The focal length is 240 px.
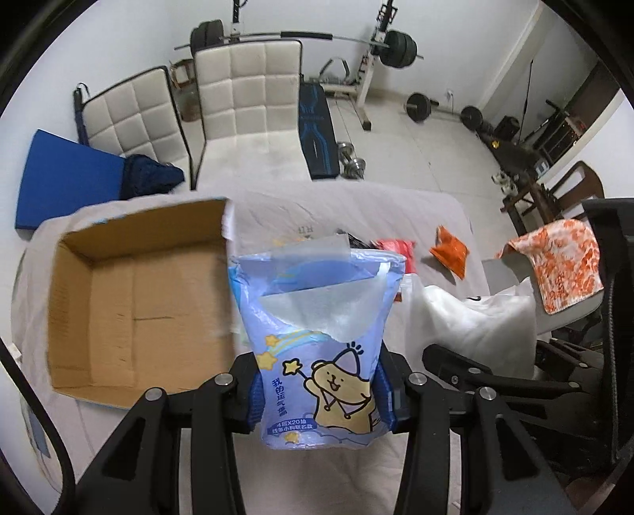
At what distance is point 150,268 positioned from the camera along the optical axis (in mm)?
344

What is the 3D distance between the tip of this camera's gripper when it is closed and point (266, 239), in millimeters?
289

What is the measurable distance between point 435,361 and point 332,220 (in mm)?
323

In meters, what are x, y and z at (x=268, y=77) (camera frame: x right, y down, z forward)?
(-0.188, -0.716, 0.687)

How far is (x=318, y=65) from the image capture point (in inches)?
58.89

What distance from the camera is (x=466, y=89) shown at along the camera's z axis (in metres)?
1.703

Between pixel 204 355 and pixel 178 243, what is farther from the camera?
pixel 178 243

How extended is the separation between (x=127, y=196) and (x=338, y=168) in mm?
1087

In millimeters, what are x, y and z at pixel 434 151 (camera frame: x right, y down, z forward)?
(986, -987, 1714)

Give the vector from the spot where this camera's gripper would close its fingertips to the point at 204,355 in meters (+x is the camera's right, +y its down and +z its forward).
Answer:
(-0.168, 0.093, 0.184)

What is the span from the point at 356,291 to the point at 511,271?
45.30 inches

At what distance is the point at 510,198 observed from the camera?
1621 mm

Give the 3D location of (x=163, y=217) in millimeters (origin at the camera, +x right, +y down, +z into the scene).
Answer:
(-217, -72, 285)

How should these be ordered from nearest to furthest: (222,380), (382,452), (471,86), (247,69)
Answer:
(222,380) < (382,452) < (247,69) < (471,86)

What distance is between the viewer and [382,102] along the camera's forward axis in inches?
74.17

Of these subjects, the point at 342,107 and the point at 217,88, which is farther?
the point at 342,107

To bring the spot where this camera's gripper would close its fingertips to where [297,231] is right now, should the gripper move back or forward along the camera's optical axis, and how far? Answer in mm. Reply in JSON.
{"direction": "forward", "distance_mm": 273}

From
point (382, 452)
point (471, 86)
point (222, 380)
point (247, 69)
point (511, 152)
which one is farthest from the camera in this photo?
point (511, 152)

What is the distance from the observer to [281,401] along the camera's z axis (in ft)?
0.276

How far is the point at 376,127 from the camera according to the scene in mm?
1695

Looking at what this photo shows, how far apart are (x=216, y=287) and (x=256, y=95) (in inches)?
31.82

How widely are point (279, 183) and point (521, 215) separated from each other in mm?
2271

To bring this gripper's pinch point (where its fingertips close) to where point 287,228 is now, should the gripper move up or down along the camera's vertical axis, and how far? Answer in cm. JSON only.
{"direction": "up", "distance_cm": 10.2}

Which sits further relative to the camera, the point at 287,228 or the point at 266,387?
the point at 287,228

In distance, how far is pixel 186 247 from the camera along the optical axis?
365 millimetres

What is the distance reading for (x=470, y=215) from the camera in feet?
4.950
